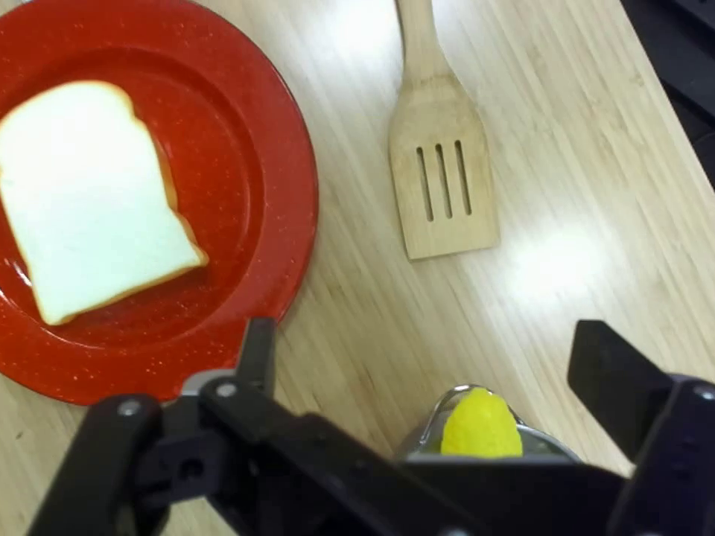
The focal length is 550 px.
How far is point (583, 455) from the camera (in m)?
0.342
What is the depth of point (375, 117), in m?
0.346
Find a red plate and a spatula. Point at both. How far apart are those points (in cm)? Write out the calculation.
Red plate: pixel (151, 45), depth ≈ 34.2 cm
Spatula: pixel (436, 135), depth ≈ 33.7 cm
Difference in the image plane ≈ 18.6 cm
Depth difference = 34.2 - 33.7 = 0.5 cm
Distance = √(difference in the image plane² + depth difference²) = √(18.6² + 0.5²) = 18.6 cm
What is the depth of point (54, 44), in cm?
34.3
